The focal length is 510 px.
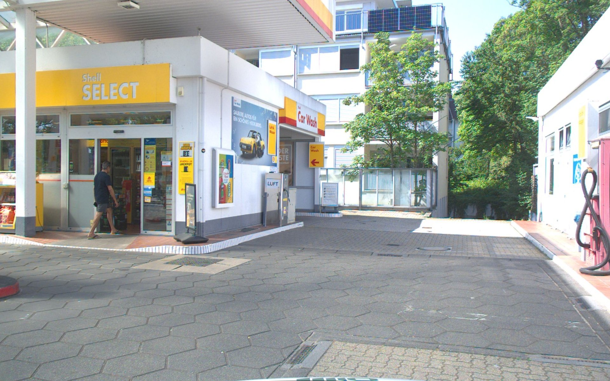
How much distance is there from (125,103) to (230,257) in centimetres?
434

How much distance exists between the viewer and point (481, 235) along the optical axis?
47.6 feet

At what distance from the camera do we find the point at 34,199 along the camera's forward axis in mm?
11602

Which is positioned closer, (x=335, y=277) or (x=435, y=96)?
(x=335, y=277)

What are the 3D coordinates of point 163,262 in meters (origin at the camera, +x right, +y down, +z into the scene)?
(-2.53, 1.23, 8.85)

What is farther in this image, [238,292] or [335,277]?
[335,277]

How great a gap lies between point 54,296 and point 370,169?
20.4m

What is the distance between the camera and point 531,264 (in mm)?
9215

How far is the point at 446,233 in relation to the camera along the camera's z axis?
14.9m

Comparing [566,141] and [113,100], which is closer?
[113,100]

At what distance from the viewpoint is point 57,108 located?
12.2m

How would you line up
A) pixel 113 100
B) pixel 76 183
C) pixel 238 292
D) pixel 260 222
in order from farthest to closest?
pixel 260 222 > pixel 76 183 > pixel 113 100 > pixel 238 292

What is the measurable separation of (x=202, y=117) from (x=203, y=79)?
78cm

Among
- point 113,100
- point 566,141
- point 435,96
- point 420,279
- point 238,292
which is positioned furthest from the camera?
point 566,141

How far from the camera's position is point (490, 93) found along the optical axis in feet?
123

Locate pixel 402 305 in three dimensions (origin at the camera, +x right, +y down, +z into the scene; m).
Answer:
(1.12, 1.37, 6.22)

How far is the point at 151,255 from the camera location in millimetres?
9893

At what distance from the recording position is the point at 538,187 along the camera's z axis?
58.8 feet

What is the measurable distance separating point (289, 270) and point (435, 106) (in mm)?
18136

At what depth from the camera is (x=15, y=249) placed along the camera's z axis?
1039 centimetres

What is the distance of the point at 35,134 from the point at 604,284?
453 inches

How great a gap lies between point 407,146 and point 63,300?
1894 centimetres

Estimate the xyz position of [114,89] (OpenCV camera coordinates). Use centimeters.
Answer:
(-438, -209, 1148)
